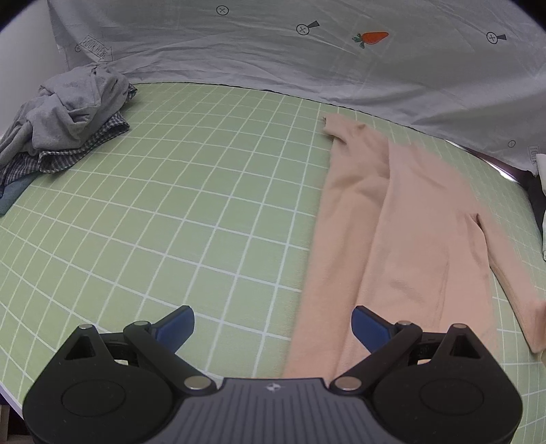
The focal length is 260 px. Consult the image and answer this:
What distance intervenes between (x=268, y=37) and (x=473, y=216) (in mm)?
523

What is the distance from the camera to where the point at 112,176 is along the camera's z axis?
11.56 inches

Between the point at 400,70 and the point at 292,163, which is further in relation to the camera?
the point at 400,70

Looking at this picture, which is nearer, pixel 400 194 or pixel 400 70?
pixel 400 194

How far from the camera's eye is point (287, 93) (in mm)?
462

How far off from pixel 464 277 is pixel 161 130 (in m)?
0.494

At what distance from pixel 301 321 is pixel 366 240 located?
0.117 metres

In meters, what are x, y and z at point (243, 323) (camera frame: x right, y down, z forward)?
(-0.024, 0.063, 0.208)

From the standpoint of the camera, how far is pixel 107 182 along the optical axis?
286 mm

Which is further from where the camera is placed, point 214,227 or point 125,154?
point 125,154

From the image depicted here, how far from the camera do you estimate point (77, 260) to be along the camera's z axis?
0.220 meters

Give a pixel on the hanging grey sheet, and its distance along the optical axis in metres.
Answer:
[273, 61], 0.447 metres

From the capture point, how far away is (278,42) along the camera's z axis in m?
0.408

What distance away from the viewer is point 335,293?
0.218 m

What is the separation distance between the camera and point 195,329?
0.659ft

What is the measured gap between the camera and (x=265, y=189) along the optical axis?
11.67 inches

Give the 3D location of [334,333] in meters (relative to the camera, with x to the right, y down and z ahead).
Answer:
(0.051, 0.069, 0.196)

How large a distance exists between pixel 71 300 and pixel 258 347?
0.195 meters

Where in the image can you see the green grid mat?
(171,212)
